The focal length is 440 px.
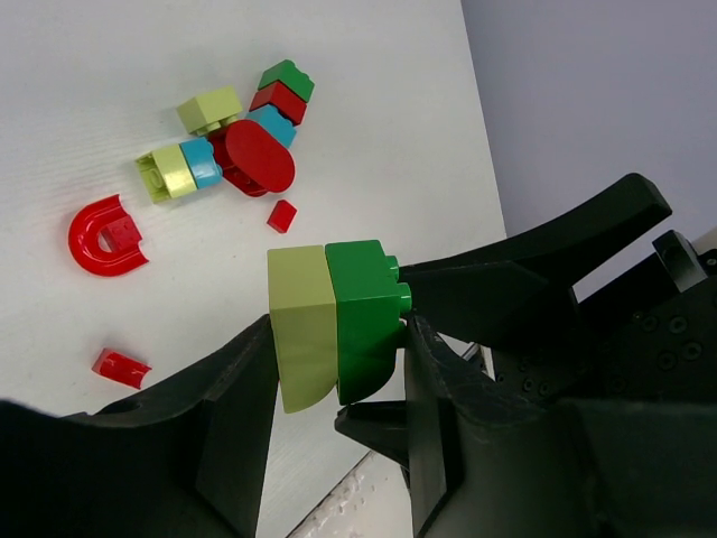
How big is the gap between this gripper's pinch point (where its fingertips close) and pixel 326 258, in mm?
24

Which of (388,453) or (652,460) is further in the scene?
(388,453)

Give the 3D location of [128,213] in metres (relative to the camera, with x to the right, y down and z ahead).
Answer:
(-0.142, -0.039, 0.274)

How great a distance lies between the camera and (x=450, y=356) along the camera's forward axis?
105 mm

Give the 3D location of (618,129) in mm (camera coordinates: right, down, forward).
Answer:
(339, -188, 555)

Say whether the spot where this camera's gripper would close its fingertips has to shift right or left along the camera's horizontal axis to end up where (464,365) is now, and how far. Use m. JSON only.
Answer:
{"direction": "right", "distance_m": 0.030}

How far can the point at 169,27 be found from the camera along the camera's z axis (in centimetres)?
30.5

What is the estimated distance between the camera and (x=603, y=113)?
559 millimetres

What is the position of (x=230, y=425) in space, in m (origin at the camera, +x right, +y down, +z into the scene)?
(-0.026, 0.032, 0.092)

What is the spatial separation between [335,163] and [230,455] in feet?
1.170

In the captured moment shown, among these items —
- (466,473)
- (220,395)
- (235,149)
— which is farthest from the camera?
(235,149)

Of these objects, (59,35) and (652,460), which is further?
(59,35)

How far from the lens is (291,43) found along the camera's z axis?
380mm

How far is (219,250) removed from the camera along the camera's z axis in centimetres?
33.5

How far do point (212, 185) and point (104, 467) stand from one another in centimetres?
27.0

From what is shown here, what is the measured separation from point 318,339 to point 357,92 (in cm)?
36.6

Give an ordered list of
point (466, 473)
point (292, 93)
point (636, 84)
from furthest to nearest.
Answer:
point (636, 84)
point (292, 93)
point (466, 473)

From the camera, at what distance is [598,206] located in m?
0.165

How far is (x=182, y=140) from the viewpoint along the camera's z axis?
313 millimetres

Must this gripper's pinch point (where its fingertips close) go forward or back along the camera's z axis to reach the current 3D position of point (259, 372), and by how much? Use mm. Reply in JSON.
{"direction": "back", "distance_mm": 32}

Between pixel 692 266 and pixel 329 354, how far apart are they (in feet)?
0.414

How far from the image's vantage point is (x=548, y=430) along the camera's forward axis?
0.041 m

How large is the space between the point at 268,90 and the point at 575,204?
0.485m

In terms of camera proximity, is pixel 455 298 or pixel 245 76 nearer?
pixel 455 298

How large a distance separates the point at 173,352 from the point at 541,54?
577mm

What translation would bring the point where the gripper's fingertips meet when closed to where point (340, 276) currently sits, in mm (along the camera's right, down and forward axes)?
(1, -17, -16)

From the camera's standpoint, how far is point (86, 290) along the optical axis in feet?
0.893
